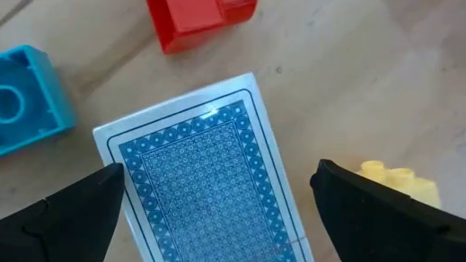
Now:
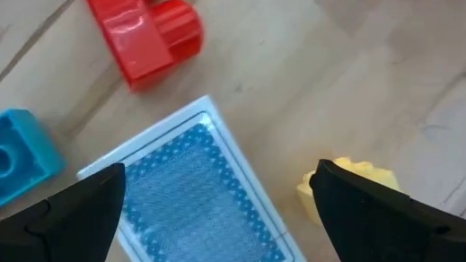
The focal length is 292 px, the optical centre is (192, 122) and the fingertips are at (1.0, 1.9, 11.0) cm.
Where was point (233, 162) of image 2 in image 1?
[264, 151]
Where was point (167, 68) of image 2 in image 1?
[214, 29]
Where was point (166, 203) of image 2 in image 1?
[184, 182]
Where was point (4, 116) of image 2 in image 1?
[19, 51]
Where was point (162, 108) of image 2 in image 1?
[197, 76]
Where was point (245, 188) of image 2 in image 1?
[272, 182]
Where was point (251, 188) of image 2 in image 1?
[278, 183]
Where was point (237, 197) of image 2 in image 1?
[261, 190]
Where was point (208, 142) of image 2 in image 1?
[244, 124]
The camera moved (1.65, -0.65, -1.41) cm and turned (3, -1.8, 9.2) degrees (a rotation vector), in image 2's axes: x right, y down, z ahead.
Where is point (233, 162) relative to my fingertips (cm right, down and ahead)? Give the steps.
Match in image 1: (264, 151)
Lens distortion: small
With the camera's turn undone = (264, 151) rotated by (-3, 1.8, -9.2) degrees = (279, 154)
Shift in x = 279 - 233 = 46 px
Pixels from centre = 279 - 192 = 87 px
Depth = (focal length · move right - pixels from centre · move ahead) / shift = (292 · 1.65 - 87 · (-1.41)) / 46 = (481.8 - (-122.67)) / 46 = 604.47 / 46 = 13.1 cm
Right of the camera = (x - centre x) · depth / focal length = (233 - 192) · 13.1 / 292 = 1.8 cm
Down from the camera = (y - centre y) · depth / focal length = (162 - 122) · 13.1 / 292 = 1.8 cm
Offset = (right, down, depth) - fingertips = (1.8, 1.8, 13.1) - (1.0, 1.9, 11.0) = (0.8, -0.1, 2.1) cm
Would closing now pinch that exact spot? no
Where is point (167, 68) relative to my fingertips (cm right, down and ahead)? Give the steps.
Match in image 1: (214, 29)
Lens distortion: small
With the camera's turn undone = (214, 29) rotated by (-3, 1.8, -9.2) degrees = (209, 42)
Shift in x = 209 - 167 = 42 px
Pixels from centre = 209 - 192 = 17 px
Depth = (focal length · move right - pixels from centre · move ahead) / shift = (292 · 1.65 - 17 · (-1.41)) / 42 = (481.8 - (-23.97)) / 42 = 505.77 / 42 = 12.0 cm
Right of the camera = (x - centre x) · depth / focal length = (167 - 192) · 12.0 / 292 = -1.0 cm
Down from the camera = (y - centre y) · depth / focal length = (68 - 122) · 12.0 / 292 = -2.2 cm
Offset = (right, down, depth) - fingertips = (-1.0, -2.2, 12.0) - (1.0, 1.9, 11.0) = (-2.0, -4.1, 1.0) cm
Would closing now pinch that exact spot? no
